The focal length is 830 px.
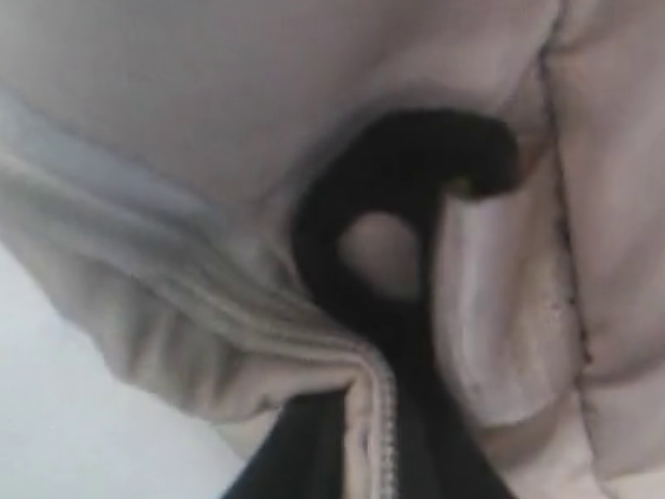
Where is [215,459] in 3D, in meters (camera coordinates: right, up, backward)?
(-0.029, -0.052, -0.210)

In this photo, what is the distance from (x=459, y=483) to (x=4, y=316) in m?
0.127

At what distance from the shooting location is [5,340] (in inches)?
7.27

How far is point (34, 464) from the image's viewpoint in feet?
0.642

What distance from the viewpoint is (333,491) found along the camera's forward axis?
89 millimetres

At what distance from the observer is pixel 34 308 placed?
18.4 cm

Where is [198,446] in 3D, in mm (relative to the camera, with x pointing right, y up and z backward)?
(-33, -48, -207)

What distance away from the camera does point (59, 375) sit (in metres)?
0.191

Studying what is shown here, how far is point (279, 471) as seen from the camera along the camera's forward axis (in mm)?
90

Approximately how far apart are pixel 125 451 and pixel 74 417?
15mm

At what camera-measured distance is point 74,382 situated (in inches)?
7.56

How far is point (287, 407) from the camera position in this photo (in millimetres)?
105

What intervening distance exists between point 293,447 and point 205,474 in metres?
0.124

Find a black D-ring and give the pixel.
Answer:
(422, 148)
